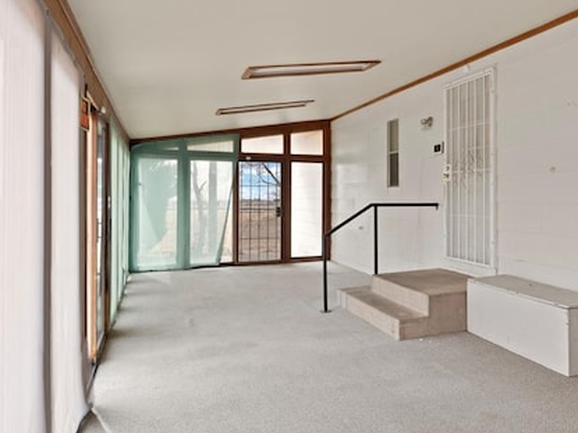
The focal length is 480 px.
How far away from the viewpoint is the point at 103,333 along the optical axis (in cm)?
423

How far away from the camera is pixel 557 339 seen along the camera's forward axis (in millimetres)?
3124

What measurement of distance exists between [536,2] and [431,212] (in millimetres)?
2800

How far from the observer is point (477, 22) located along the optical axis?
3.55m

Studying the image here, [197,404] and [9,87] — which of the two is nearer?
[9,87]

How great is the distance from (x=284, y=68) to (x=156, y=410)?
122 inches

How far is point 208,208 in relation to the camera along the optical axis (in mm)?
8104

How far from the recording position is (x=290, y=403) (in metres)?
2.89

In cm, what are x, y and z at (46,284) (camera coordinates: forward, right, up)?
(197, -92, -26)

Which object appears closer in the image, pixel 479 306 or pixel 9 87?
pixel 9 87

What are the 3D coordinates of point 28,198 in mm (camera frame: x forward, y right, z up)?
(1756, -894, 67)

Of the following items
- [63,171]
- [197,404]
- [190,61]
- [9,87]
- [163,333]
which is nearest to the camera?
[9,87]

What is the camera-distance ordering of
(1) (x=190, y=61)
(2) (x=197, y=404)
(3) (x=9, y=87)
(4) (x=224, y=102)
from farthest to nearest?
1. (4) (x=224, y=102)
2. (1) (x=190, y=61)
3. (2) (x=197, y=404)
4. (3) (x=9, y=87)

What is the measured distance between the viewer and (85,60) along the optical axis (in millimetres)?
3134

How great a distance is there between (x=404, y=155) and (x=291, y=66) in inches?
92.8

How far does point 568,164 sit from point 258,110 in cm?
417

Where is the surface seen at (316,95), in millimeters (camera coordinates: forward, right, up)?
(6136, 374, 1587)

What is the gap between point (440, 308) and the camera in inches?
161

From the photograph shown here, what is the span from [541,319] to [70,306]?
299 cm

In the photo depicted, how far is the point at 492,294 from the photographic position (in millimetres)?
3815

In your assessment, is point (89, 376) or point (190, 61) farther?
point (190, 61)

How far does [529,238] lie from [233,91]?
3.28 meters

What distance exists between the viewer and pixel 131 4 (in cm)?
258
